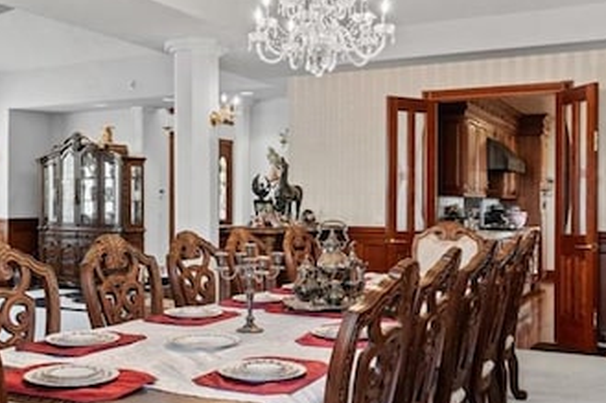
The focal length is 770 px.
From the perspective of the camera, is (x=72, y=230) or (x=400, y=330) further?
(x=72, y=230)

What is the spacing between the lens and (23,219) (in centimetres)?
1068

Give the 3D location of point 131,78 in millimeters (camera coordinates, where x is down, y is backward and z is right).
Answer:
(-1542, -9544, -2150)

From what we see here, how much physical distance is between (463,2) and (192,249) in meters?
3.87

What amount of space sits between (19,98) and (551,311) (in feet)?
24.1

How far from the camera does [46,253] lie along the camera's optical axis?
10.6 meters

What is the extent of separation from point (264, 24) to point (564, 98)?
327 centimetres

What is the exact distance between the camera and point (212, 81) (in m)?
6.49

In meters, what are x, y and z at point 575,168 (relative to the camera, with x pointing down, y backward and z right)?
(-0.27, -6.52, 2.24)

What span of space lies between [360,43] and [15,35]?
6.71m

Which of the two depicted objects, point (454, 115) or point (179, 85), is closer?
point (179, 85)

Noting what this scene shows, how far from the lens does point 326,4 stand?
444cm

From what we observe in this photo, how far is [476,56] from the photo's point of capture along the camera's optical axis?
6.99 metres

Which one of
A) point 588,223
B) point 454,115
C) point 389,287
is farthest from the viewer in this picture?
point 454,115

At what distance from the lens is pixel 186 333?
8.91 feet

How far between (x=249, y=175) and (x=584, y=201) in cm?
618

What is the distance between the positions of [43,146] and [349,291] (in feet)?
28.8

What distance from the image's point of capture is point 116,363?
87.8 inches

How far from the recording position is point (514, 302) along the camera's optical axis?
4.25m

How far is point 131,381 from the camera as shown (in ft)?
6.51

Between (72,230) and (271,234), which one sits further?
(72,230)

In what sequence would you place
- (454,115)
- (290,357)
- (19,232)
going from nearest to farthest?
(290,357) < (454,115) < (19,232)

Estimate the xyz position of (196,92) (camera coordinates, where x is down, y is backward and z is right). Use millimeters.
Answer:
(-899, -6354, -891)
